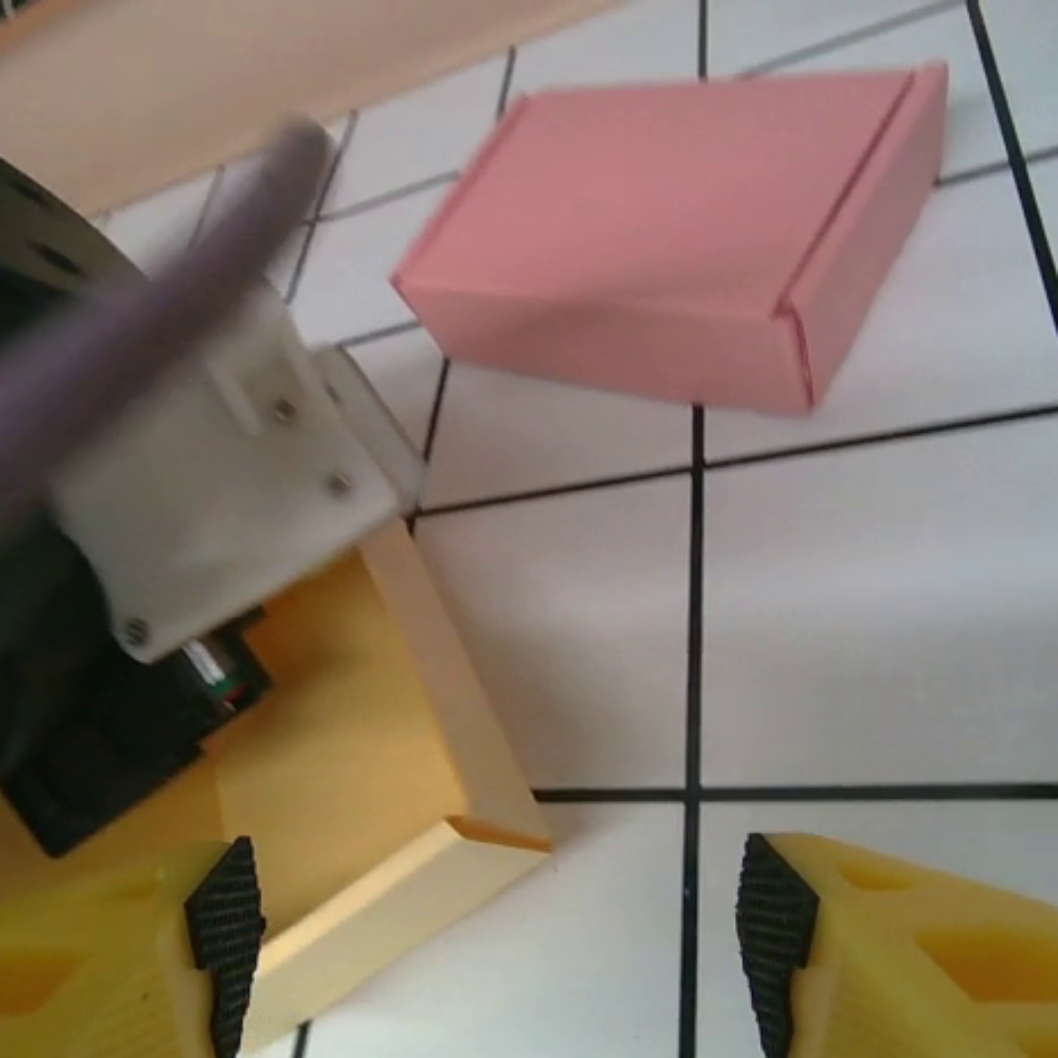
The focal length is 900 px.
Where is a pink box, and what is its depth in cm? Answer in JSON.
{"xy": [668, 239], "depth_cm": 26.7}
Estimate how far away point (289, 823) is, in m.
0.265
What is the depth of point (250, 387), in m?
0.192
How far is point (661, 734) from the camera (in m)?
0.230
